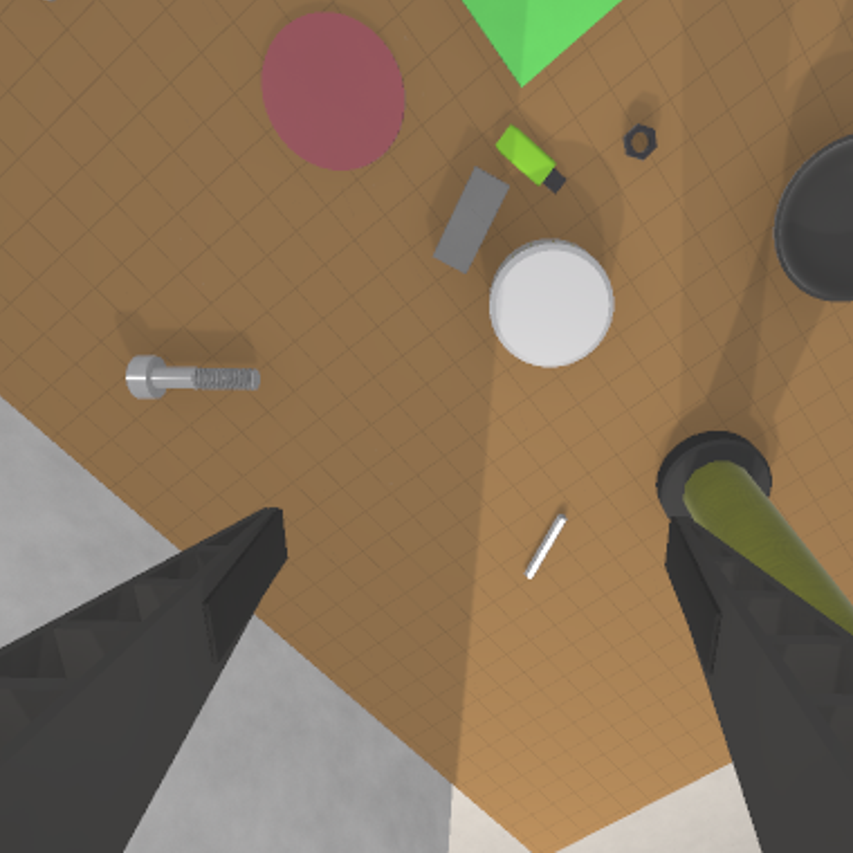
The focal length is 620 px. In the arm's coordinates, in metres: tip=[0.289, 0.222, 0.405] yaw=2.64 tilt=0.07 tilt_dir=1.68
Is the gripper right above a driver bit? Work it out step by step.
Driver bit: at (546, 546)
Where the gripper would land: (487, 297)
Gap right in the picture: about 0.050 m
Gap up in the picture: about -0.210 m
Picture right, in the arm's axes = (cos(yaw), sin(yaw)) = (cos(2.64), sin(2.64)) = (-0.877, 0.481)
Picture up, in the arm's axes = (-sin(yaw), cos(yaw)) = (-0.481, -0.877)
Move = gap right * picture right + gap up * picture up = 0.050 * (-0.877, 0.481) + (-0.210) * (-0.481, -0.877) = (0.057, 0.208) m
Goal = tip + move = (0.289, 0.222) + (0.057, 0.208) = (0.346, 0.430) m
Length of the move = sqrt(0.057^2 + 0.208^2) = 0.216 m
Lined up (within 0.02 m)? 0.216 >= 0.02, so no
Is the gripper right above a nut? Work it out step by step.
Nut: at (629, 142)
Where the gripper would land: (487, 297)
Gap right in the picture: about 0.093 m
Gap up in the picture: about 0.103 m
Picture right, in the arm's axes = (cos(yaw), sin(yaw)) = (cos(2.64), sin(2.64)) = (-0.877, 0.481)
Picture up, in the arm's axes = (-sin(yaw), cos(yaw)) = (-0.481, -0.877)
Move = gap right * picture right + gap up * picture up = 0.093 * (-0.877, 0.481) + 0.103 * (-0.481, -0.877) = (-0.131, -0.046) m
Goal = tip + move = (0.289, 0.222) + (-0.131, -0.046) = (0.158, 0.176) m
Length of the move = sqrt((-0.131)^2 + (-0.046)^2) = 0.139 m
Lined up (within 0.02 m)? 0.139 >= 0.02, so no
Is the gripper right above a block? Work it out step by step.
Block: at (470, 221)
Where the gripper would land: (487, 297)
Gap right in the picture: about -0.011 m
Gap up in the picture: about 0.054 m
Picture right, in the arm's axes = (cos(yaw), sin(yaw)) = (cos(2.64), sin(2.64)) = (-0.877, 0.481)
Picture up, in the arm's axes = (-sin(yaw), cos(yaw)) = (-0.481, -0.877)
Move = gap right * picture right + gap up * picture up = -0.011 * (-0.877, 0.481) + 0.054 * (-0.481, -0.877) = (-0.016, -0.053) m
Goal = tip + move = (0.289, 0.222) + (-0.016, -0.053) = (0.273, 0.169) m
Length of the move = sqrt((-0.016)^2 + (-0.053)^2) = 0.055 m
Lined up (within 0.02 m)? 0.055 >= 0.02, so no
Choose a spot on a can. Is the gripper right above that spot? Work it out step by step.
Can: at (551, 301)
Where the gripper would land: (487, 297)
Gap right in the picture: about 0.043 m
Gap up in the picture: about 0.004 m
Picture right, in the arm's axes = (cos(yaw), sin(yaw)) = (cos(2.64), sin(2.64)) = (-0.877, 0.481)
Picture up, in the arm's axes = (-sin(yaw), cos(yaw)) = (-0.481, -0.877)
Move = gap right * picture right + gap up * picture up = 0.043 * (-0.877, 0.481) + 0.004 * (-0.481, -0.877) = (-0.040, 0.017) m
Goal = tip + move = (0.289, 0.222) + (-0.040, 0.017) = (0.249, 0.239) m
Length of the move = sqrt((-0.040)^2 + 0.017^2) = 0.043 m
Lined up (within 0.02 m)? 0.043 >= 0.02, so no
